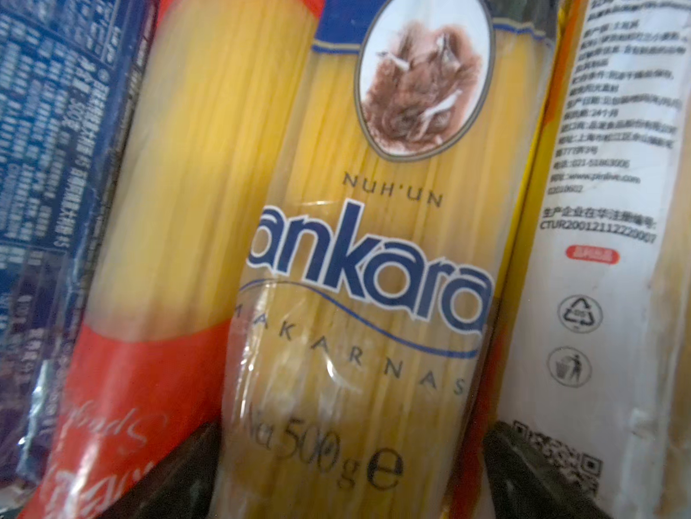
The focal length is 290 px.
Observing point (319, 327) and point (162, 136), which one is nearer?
point (319, 327)

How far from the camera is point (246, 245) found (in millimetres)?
97

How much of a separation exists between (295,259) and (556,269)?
84 millimetres

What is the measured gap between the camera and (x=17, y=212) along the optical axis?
8.8 cm

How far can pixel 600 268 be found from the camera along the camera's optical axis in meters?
0.086

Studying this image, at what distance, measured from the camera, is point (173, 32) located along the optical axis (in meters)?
0.103

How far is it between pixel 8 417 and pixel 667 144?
0.220 metres

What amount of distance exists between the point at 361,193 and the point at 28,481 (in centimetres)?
13.9

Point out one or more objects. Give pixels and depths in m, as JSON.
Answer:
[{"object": "white-labelled pack", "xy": [606, 225], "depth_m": 0.088}, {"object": "red-ended pack", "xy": [175, 179], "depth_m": 0.096}, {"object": "Ankara pack", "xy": [368, 270], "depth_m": 0.076}]

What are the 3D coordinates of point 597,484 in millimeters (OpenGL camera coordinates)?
(69, -58, -76)

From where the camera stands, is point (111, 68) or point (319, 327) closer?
point (319, 327)

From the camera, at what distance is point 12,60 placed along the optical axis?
0.283 feet

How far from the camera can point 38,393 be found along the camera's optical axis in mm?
96

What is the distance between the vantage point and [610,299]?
0.275ft

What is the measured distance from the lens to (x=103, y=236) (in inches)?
4.13

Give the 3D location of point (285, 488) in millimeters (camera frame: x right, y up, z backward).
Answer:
(-15, -53, -70)

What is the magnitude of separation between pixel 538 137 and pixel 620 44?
34mm
